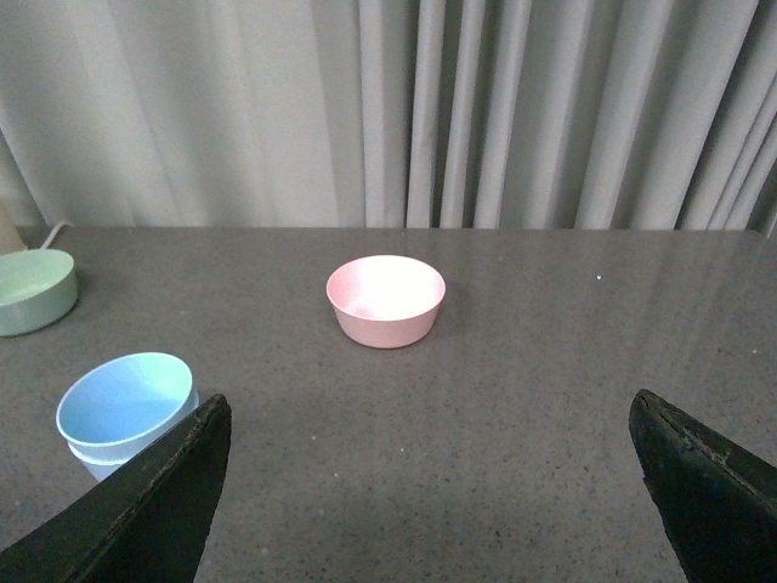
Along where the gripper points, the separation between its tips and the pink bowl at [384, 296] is 0.39 m.
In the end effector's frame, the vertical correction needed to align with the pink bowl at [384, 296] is 0.20 m down.
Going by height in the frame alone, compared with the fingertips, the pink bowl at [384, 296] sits higher.
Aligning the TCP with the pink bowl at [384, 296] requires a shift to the left.
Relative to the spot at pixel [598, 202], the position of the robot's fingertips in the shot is lower.
